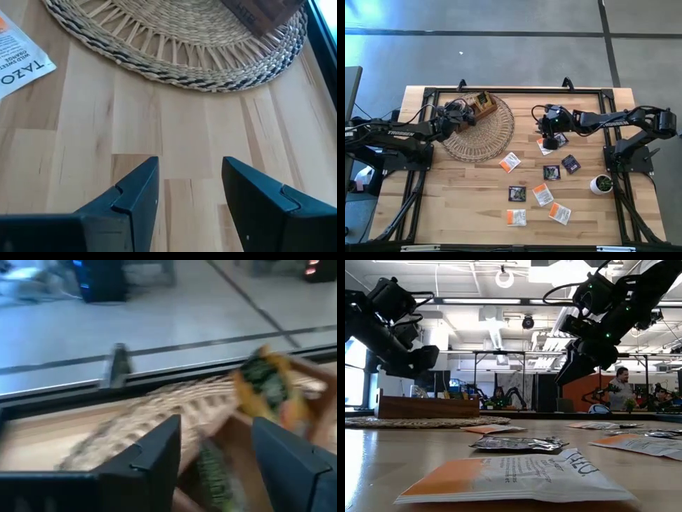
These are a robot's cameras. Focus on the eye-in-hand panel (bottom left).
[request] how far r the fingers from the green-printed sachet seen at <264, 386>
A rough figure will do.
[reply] 9 cm
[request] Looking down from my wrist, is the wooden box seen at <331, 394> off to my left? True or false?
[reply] false
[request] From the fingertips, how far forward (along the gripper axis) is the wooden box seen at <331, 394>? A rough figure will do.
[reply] 9 cm
